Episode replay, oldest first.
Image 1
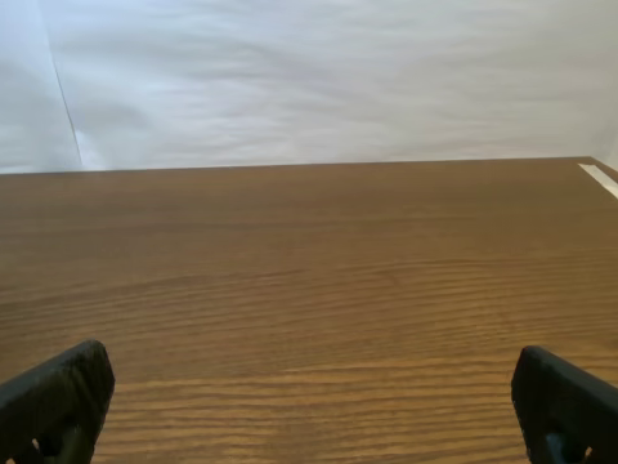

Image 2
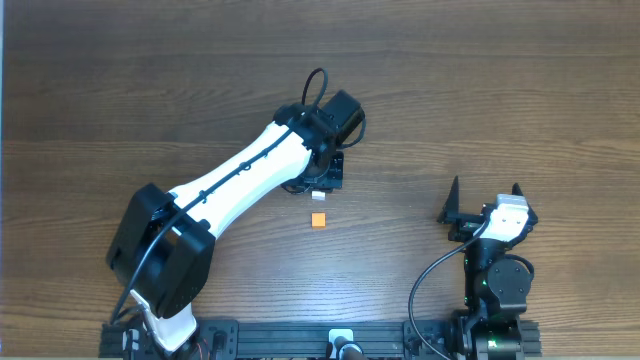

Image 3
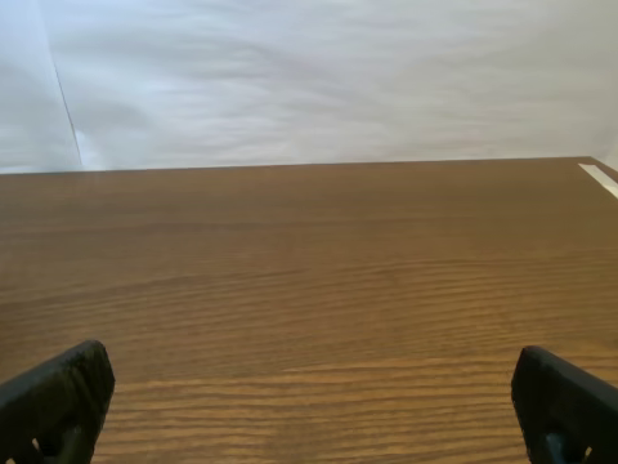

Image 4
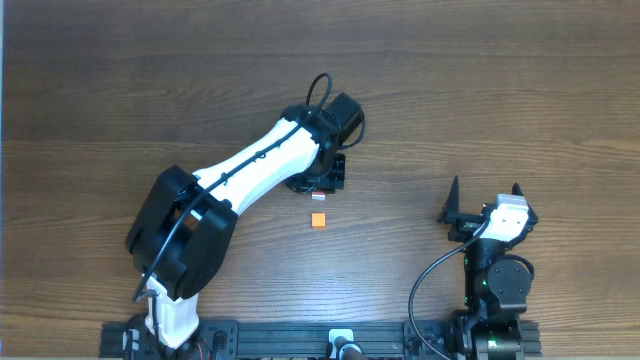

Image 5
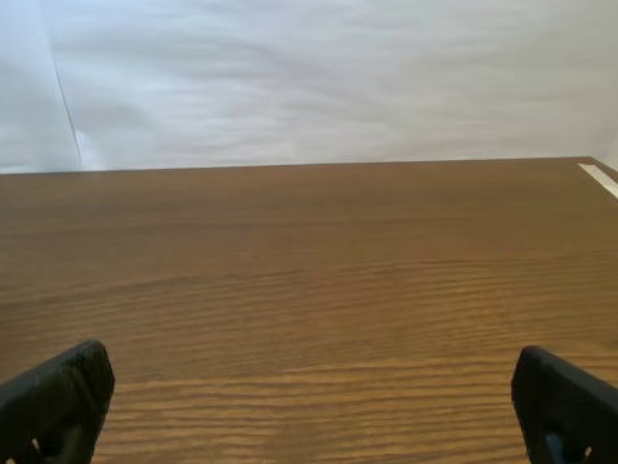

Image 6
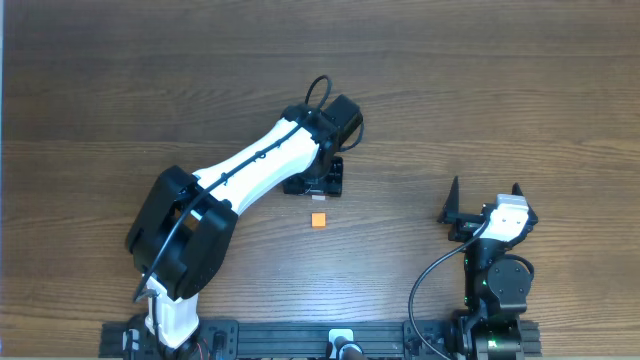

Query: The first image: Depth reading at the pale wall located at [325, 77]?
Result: It's about 58.1 cm away.
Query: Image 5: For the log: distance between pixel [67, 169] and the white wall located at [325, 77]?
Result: About 38.9 cm, straight-line.
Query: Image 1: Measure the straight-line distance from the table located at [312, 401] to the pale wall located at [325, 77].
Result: Straight line: 43.8 cm.
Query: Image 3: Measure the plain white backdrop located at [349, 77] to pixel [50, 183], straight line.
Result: They're about 43.5 cm apart.
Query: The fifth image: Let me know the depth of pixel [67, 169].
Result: I'd say 60.4 cm.
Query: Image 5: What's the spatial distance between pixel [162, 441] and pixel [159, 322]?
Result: I'd say 11.1 cm.
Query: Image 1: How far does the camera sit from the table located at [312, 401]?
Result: Roughly 29.4 cm.
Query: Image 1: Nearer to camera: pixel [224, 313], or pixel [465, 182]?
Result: Pixel [224, 313], it seems.
